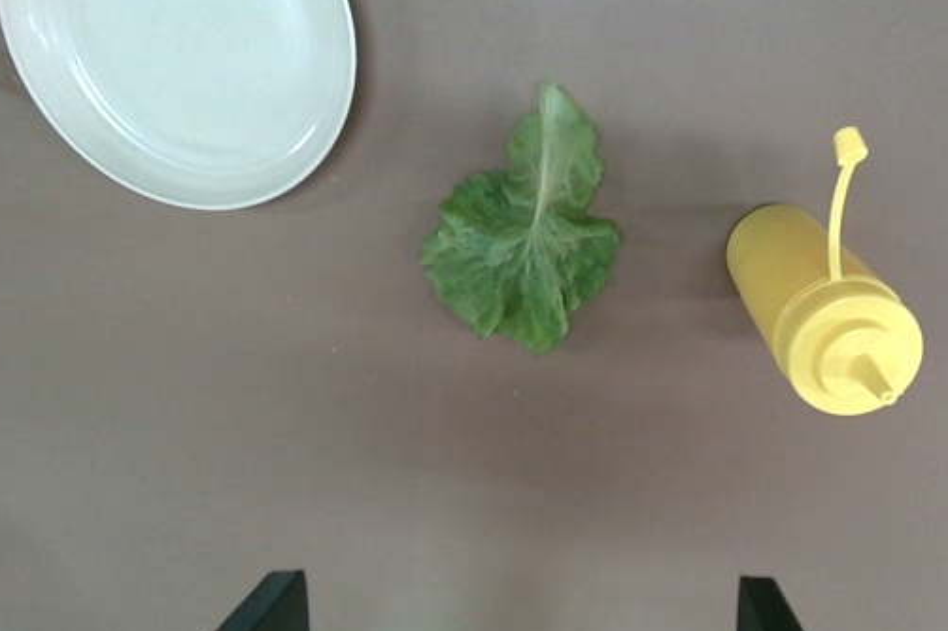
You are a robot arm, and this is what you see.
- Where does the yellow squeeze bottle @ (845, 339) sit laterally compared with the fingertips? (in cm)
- That's 13.0 centimeters to the right.
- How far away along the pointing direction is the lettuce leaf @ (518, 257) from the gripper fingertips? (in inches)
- It's 12.4 inches.
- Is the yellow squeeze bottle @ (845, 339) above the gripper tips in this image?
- Yes.
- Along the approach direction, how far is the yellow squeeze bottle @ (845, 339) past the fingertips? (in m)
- 0.162 meters.
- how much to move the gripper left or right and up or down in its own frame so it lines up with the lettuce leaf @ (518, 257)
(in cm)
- The gripper should go 2.5 centimeters to the left and 6.9 centimeters up.
